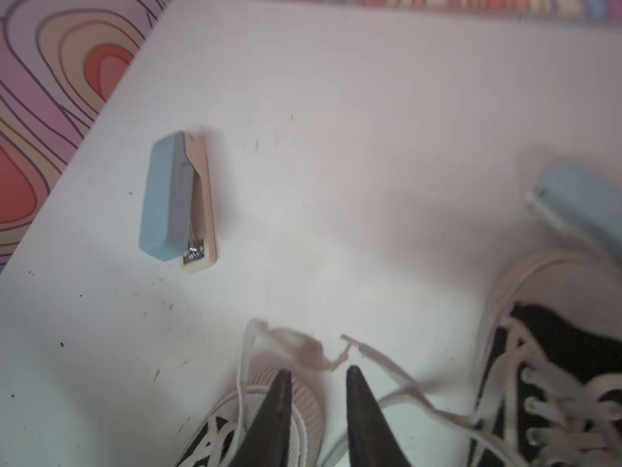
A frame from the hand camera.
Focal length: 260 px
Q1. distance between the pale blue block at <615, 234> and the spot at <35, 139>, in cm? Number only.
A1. 69.9

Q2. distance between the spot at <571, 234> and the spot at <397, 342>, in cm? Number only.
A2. 14.8

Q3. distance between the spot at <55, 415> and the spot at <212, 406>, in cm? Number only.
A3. 20.0

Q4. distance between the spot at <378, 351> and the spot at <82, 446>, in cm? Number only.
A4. 32.1

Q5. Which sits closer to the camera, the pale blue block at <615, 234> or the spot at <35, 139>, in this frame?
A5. pale blue block at <615, 234>

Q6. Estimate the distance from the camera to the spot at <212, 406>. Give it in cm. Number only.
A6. 25.2

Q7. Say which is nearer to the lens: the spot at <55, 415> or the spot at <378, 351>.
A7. spot at <378, 351>

